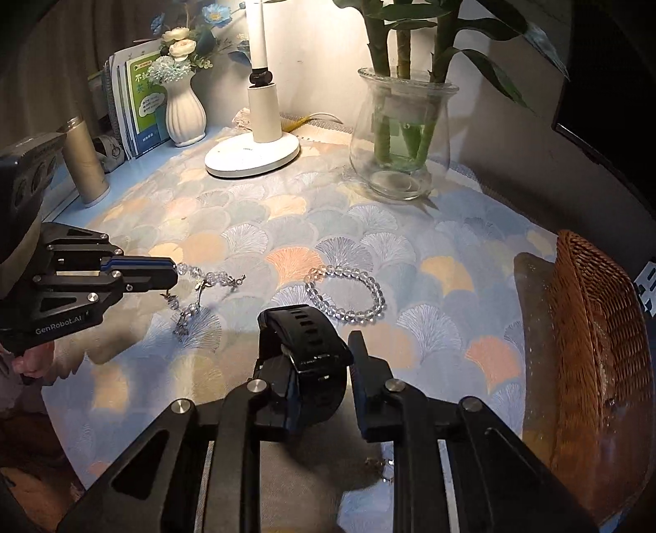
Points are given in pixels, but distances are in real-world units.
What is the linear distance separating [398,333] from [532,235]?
0.260m

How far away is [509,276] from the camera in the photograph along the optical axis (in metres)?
0.227

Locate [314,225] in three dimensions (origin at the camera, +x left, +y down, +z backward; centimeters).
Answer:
(1.4, -4.4, -27.0)

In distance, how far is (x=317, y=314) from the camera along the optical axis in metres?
0.117

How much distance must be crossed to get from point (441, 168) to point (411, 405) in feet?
1.188

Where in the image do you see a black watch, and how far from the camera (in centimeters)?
(311,341), 10.1 centimeters

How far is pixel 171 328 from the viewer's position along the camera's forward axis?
0.185 meters

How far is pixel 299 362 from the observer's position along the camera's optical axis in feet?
0.300

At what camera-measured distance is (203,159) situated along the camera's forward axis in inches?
15.42

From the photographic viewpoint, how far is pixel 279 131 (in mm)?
388

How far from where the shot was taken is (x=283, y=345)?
0.334ft

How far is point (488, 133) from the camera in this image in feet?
0.944

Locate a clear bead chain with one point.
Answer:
(204, 283)

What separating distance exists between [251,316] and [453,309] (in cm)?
17.4

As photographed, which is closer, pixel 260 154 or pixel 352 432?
pixel 352 432

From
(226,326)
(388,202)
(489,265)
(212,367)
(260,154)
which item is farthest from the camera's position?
(260,154)

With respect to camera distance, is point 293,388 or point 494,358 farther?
point 494,358

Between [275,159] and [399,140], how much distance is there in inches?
7.04

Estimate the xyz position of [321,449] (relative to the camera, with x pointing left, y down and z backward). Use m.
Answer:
(0.004, 0.117, -0.132)
